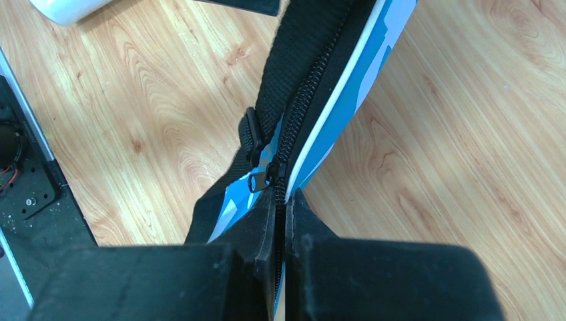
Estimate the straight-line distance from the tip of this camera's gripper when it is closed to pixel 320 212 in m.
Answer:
0.181

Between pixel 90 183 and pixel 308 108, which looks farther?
pixel 90 183

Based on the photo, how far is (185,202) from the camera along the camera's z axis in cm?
34.8

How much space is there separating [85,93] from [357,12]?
403 mm

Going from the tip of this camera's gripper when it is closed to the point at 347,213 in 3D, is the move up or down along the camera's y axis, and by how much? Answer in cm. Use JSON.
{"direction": "down", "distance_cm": 4.2}

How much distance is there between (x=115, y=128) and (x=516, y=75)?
1.501ft

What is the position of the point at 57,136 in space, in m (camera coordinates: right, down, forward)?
(-0.302, -0.031, 0.385)

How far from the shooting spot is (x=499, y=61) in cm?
28.5

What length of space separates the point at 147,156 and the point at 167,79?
100 mm

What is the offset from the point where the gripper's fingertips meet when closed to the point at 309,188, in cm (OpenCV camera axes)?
(3.9, 1.5, 17.1)

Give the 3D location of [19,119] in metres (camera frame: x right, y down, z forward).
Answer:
(-0.355, -0.054, 0.386)

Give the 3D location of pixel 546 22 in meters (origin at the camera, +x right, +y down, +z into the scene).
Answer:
(0.260, -0.133, 0.277)

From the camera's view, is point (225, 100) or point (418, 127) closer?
point (418, 127)

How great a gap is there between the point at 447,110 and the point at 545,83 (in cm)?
9.1

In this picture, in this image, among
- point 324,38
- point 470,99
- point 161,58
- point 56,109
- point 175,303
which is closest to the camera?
point 175,303

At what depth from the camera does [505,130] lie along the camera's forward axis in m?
0.283

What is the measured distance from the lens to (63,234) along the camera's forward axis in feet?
1.239

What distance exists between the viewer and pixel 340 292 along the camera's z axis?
0.030m

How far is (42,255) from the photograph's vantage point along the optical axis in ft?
1.249

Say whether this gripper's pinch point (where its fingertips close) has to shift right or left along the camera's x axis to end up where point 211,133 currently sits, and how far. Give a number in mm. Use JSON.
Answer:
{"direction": "left", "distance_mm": 76}

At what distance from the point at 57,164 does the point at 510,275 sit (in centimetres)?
55.2

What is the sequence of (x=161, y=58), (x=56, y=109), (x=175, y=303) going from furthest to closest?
(x=56, y=109) > (x=161, y=58) > (x=175, y=303)

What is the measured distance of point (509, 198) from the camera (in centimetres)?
28.2

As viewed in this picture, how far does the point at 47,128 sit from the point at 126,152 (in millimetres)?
128

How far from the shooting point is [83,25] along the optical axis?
37.9cm

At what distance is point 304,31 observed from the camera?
0.325 ft

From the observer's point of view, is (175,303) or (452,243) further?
(452,243)
